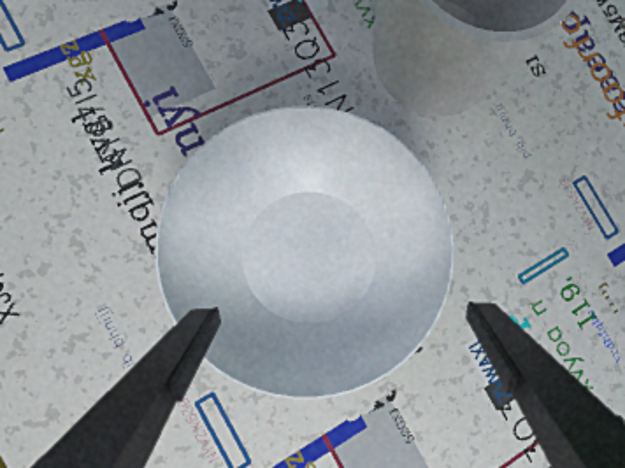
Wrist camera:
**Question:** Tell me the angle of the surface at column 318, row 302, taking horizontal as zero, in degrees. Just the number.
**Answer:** 0

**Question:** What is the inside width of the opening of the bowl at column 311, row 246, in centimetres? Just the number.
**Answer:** 14

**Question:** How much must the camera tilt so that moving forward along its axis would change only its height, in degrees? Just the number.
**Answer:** 11

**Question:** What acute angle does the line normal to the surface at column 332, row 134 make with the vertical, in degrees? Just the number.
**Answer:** 58

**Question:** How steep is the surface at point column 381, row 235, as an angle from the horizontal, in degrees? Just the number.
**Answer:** 34

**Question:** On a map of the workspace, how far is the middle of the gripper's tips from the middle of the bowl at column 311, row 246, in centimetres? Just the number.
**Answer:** 3

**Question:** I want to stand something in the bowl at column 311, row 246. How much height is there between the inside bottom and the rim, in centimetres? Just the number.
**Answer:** 4

